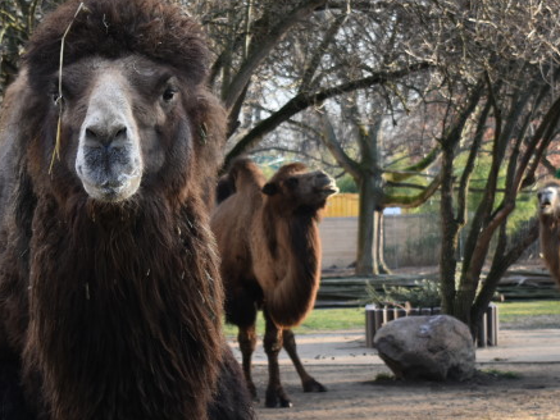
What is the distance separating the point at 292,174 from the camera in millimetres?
10231

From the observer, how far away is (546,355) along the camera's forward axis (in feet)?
45.4

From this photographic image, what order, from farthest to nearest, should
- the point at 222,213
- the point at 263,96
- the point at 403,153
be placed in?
the point at 403,153 → the point at 263,96 → the point at 222,213

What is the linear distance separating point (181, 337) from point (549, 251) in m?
8.42

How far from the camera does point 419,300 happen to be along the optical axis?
48.7 feet

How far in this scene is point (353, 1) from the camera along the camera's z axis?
9969mm

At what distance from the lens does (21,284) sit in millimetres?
4070

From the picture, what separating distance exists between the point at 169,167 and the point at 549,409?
6.88 meters

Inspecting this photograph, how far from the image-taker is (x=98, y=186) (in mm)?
3206

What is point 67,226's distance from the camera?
11.8ft

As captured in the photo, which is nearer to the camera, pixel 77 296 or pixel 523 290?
pixel 77 296

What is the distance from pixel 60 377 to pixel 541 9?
19.6ft

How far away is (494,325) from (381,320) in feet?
5.31

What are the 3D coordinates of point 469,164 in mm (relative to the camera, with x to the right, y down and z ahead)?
(1911, -458, 11768)

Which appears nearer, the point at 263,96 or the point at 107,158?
the point at 107,158

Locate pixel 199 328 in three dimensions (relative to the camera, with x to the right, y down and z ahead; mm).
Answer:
(-263, 386, 3800)

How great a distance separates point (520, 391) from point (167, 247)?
7.92 meters

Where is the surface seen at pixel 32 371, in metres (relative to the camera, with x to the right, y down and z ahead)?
(-0.84, 0.55, 3.97)

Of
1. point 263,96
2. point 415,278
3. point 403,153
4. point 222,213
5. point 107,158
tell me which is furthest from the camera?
point 403,153

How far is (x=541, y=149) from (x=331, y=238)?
2274 cm

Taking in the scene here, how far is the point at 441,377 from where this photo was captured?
11.3 meters

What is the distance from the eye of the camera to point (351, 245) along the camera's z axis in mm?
34296

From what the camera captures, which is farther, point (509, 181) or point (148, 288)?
point (509, 181)
